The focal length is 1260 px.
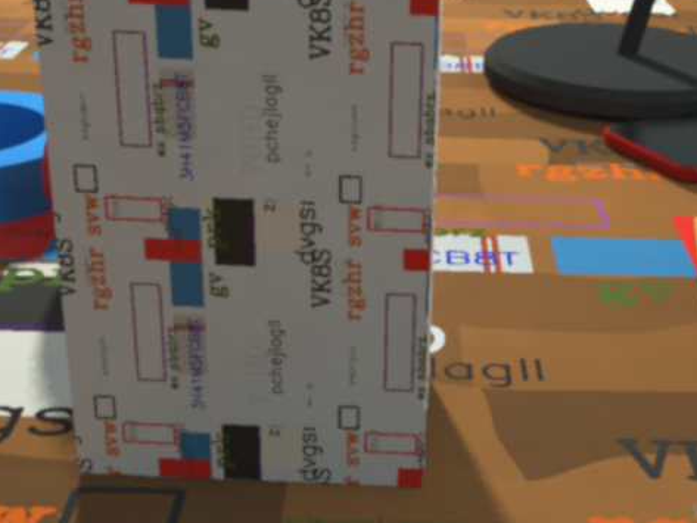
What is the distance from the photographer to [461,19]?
85.1 centimetres

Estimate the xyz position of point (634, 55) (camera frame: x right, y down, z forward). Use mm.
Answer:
(162, -117, 704)

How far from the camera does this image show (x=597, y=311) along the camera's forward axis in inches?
17.72

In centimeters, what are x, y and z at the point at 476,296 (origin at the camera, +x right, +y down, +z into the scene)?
(4.7, 1.3, 46.1)

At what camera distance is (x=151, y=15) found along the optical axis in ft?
0.988

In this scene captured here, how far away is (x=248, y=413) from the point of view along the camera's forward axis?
13.54 inches

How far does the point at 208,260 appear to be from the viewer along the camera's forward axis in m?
0.326

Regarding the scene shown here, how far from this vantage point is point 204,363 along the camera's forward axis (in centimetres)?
33.9

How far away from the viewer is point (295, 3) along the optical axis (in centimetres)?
29.7

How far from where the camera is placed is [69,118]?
1.029 ft

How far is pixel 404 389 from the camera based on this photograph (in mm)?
337

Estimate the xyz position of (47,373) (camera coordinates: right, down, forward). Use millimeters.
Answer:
(-95, 36, 409)
